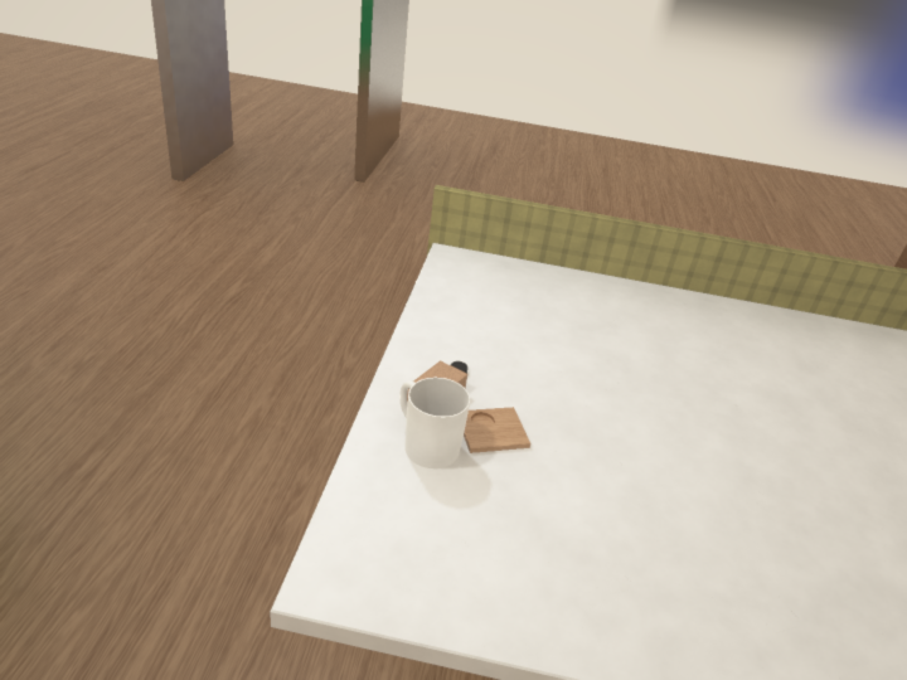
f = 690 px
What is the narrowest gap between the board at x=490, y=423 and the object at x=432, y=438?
12 mm.
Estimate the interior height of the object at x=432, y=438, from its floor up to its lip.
89 mm.
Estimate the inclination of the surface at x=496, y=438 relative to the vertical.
89°.
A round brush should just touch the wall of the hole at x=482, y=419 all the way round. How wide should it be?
34 mm.
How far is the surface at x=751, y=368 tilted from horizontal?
0°.
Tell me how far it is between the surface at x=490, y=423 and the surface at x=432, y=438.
138 mm.
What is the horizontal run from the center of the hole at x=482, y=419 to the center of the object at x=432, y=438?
90 mm.
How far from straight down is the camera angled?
56°.
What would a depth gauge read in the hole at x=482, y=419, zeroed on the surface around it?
6 mm.
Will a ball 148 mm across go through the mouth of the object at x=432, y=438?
No.
